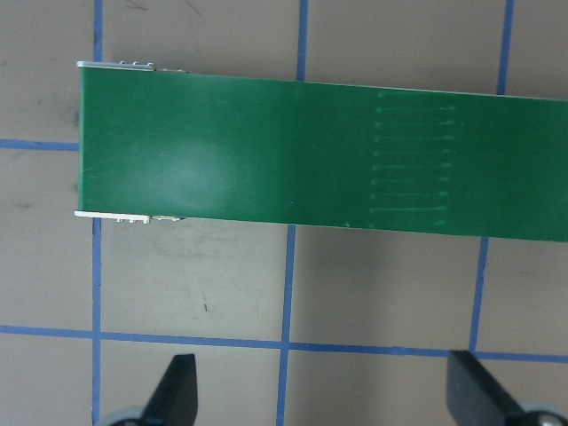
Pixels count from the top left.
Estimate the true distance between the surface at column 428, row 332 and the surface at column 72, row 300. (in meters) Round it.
I get 0.46 m.
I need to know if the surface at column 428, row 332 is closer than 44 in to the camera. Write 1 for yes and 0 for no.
1
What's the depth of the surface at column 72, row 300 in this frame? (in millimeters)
Close to 521 mm.
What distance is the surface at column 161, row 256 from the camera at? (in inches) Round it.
Around 20 in.
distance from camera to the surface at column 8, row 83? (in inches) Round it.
It's roughly 19 in from the lens.
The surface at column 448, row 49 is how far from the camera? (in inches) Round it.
I'd estimate 19 in.
